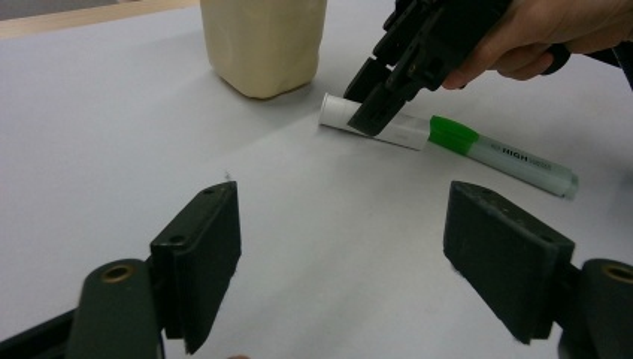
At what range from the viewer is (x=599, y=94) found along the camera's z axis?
37.8 centimetres

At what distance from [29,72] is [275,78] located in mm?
216

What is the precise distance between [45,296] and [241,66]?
0.642 feet

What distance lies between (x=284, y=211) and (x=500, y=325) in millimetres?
141

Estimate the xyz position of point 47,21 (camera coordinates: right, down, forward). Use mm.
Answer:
(-319, -187, 381)

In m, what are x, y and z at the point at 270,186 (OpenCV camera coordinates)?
(-0.032, 0.004, 0.226)

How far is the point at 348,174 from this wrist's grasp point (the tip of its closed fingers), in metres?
0.131

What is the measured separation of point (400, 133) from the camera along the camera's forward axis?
26.0 cm

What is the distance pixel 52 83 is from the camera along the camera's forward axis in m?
0.273

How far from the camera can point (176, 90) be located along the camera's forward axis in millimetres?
287

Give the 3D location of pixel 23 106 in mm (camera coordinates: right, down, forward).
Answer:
(-227, -56, 249)

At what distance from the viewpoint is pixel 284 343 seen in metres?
0.159

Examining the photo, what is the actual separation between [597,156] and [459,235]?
0.301m

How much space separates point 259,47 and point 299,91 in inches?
2.82

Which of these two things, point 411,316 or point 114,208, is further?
point 114,208

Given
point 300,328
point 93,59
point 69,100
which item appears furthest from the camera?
point 93,59

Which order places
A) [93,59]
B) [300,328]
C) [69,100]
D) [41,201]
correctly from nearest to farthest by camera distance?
1. [300,328]
2. [41,201]
3. [69,100]
4. [93,59]

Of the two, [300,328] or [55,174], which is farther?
[55,174]

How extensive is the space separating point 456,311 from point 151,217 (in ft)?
0.613

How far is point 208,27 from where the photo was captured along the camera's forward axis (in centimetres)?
26.6

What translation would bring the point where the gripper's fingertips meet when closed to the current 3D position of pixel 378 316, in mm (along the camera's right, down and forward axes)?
(24, 66, 60)

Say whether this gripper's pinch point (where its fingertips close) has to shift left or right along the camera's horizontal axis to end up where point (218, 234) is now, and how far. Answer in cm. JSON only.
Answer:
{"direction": "left", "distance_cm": 3.4}

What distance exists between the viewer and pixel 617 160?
0.297 metres

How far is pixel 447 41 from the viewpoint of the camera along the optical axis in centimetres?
18.0

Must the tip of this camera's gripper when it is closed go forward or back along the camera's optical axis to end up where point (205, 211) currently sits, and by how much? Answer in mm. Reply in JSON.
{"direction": "back", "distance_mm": 33}

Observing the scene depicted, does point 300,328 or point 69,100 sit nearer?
point 300,328

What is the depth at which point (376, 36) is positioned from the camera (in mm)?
417
